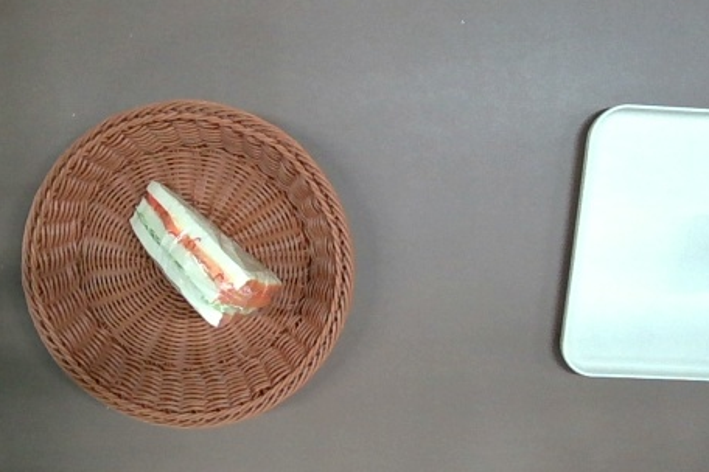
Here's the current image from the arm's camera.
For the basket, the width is 29 centimeters.
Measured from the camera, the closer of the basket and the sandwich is the sandwich.
